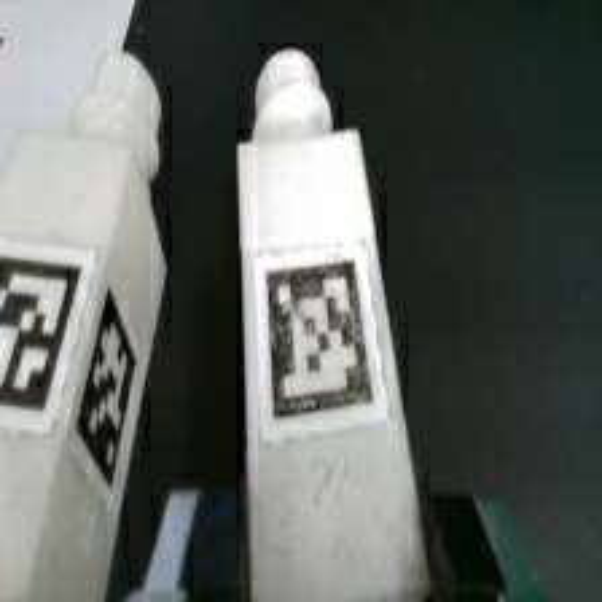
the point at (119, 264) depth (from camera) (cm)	9.9
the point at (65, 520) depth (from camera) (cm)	8.2
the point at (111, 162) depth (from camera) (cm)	10.3
